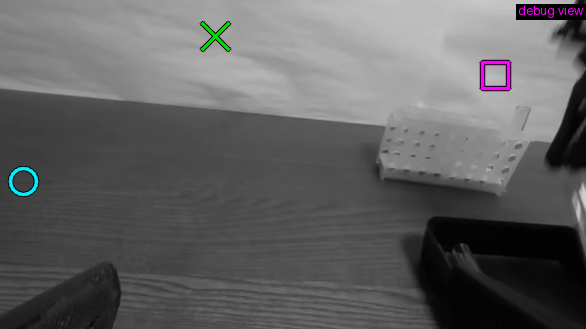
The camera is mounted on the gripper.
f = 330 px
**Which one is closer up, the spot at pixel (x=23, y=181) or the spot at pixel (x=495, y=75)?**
The spot at pixel (x=23, y=181).

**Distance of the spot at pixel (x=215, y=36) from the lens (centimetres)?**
55.8 cm.

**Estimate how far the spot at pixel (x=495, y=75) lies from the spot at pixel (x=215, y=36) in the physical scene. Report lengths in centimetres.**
50.5 cm.

